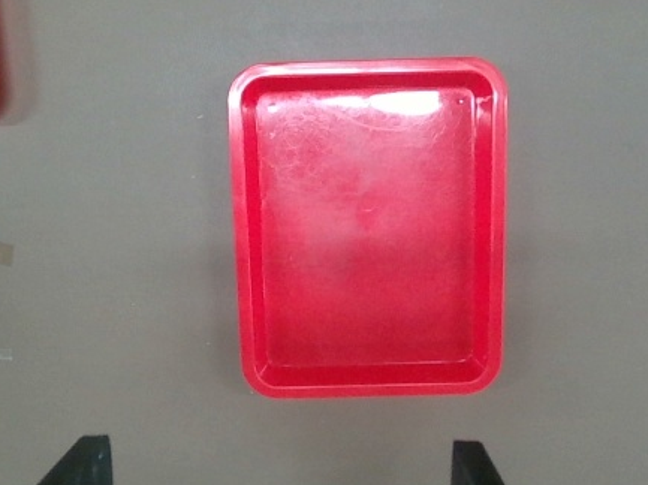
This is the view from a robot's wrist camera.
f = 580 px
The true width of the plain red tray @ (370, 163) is 10 inches.
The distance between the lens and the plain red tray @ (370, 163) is 23 inches.
